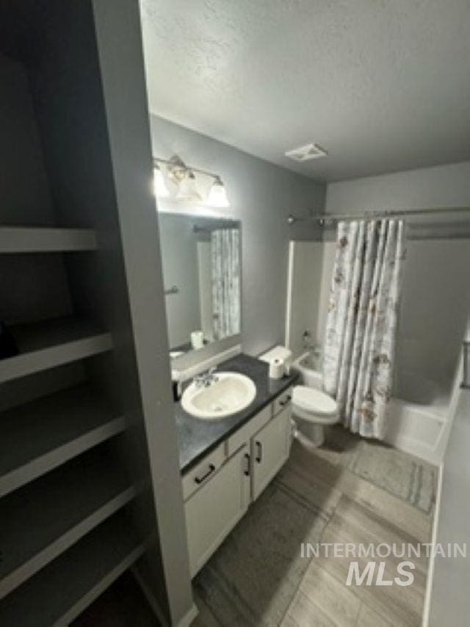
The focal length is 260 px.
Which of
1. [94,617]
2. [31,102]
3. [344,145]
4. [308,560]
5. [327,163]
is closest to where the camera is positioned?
[31,102]

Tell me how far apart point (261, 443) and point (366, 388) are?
1.12 metres

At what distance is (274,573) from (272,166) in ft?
8.70

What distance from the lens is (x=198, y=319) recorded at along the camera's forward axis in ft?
5.95

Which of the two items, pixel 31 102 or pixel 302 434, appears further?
pixel 302 434

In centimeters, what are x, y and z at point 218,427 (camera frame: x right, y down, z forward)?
(-8, 56, 128)

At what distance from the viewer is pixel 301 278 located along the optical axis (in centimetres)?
262

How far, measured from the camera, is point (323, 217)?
7.76ft

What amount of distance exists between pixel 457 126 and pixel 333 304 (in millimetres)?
1342

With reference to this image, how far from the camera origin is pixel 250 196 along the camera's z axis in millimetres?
1958

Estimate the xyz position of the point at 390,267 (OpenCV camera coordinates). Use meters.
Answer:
(1.18, -0.35, 2.00)

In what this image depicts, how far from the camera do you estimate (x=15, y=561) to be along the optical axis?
2.41 ft

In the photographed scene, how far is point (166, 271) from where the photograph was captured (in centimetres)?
154

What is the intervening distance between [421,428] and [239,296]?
5.87 ft

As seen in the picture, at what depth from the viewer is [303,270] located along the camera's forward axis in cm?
264

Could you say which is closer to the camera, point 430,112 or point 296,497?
point 430,112

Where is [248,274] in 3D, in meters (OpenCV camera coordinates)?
(0.11, -0.31, 2.07)

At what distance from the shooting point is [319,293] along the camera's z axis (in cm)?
297

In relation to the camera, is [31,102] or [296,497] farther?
[296,497]

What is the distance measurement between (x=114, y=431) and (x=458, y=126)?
226cm

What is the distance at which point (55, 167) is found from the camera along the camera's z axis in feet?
2.78

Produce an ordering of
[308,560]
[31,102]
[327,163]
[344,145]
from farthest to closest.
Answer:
[327,163] → [344,145] → [308,560] → [31,102]

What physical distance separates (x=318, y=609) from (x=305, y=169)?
2.87m
